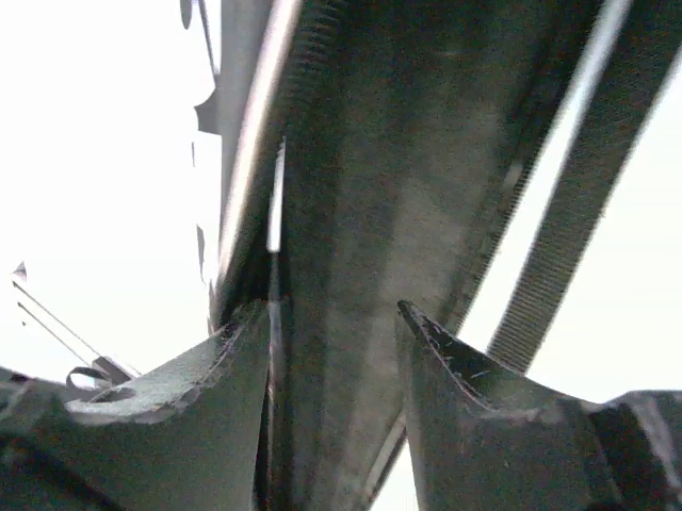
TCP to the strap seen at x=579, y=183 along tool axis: 3.4 centimetres
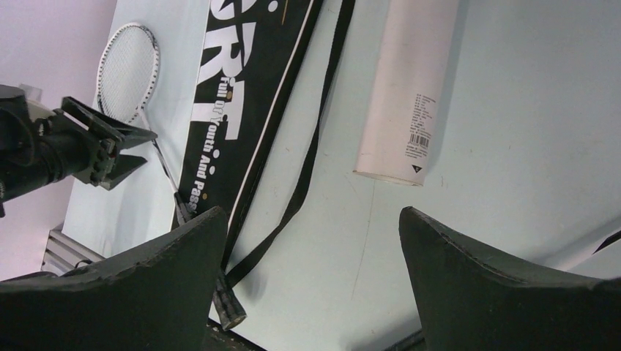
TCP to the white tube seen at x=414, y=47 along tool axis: 17.8 centimetres
